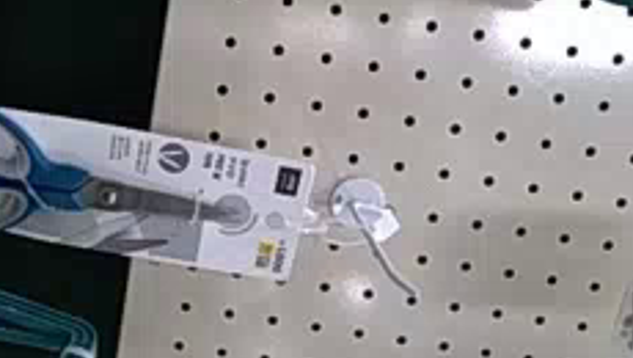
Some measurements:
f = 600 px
Question: Distance from camera to the cream rectangular pegboard seen at x=455, y=114: does it exceed 0.8 meters? Write 1 for yes and 0 for no.
Answer: 0

Question: Any idea how far the white paper-like card seen at x=251, y=191 is from the point at x=298, y=37 (m)? A rough figure will do.
Answer: 0.10 meters

Question: What distance is the point at x=337, y=271 from the camera at (m)? A rough figure will do.
Answer: 0.40 meters

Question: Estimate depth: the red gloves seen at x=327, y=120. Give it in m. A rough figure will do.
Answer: Not in the image

Question: For this image, determine the depth of the point at x=524, y=141. Give it in m. A rough figure will do.
Answer: 0.39 meters

Question: Locate the blue-handled scissors and estimate the distance from the camera (m).
Answer: x=78, y=191, 0.30 meters

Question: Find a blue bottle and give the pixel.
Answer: Not in the image

